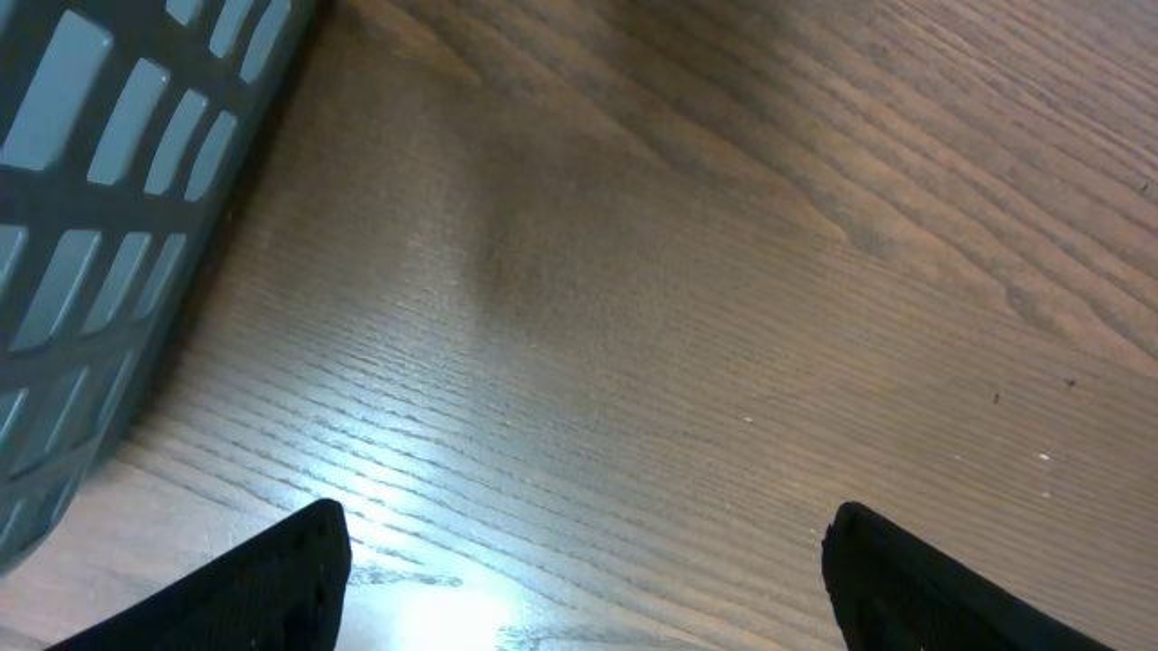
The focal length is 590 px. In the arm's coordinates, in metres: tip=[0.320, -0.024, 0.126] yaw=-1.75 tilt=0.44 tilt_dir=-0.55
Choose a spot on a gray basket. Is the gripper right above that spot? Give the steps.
Gray basket: pixel (138, 80)
Where the gripper would land: (521, 393)
Error right in the picture ≈ -0.083 m
Error up in the picture ≈ 0.080 m
Picture right, in the arm's axes = (cos(yaw), sin(yaw)) = (cos(-1.75), sin(-1.75)) = (-0.178, -0.984)
Picture up, in the arm's axes = (-sin(yaw), cos(yaw)) = (0.984, -0.178)
Move = error right · picture right + error up · picture up = -0.083 · (-0.178, -0.984) + 0.080 · (0.984, -0.178) = (0.093, 0.067) m
Target = tip + move = (0.320, -0.024) + (0.093, 0.067) = (0.413, 0.043) m
Length of the move = √(0.093² + 0.067²) = 0.115 m
Lined up (within 0.02 m)? 0.115 ≥ 0.02, so no
